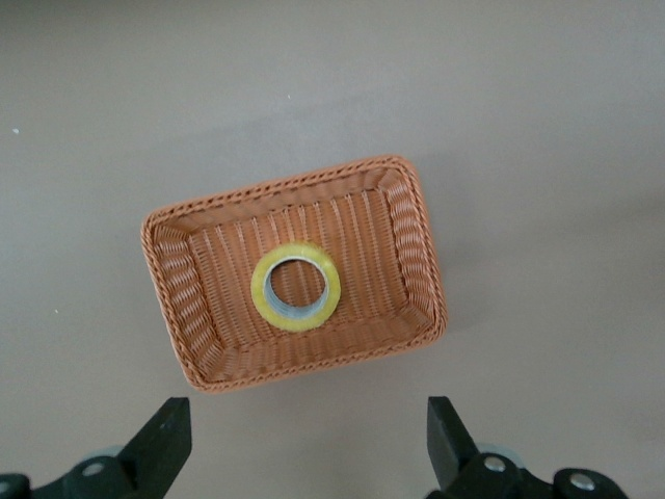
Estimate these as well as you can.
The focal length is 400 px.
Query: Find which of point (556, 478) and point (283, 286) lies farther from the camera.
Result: point (283, 286)
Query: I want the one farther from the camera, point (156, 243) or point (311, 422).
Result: point (311, 422)
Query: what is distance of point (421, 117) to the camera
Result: 529mm
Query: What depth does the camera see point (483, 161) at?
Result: 539mm
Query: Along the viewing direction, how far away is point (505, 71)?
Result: 523mm
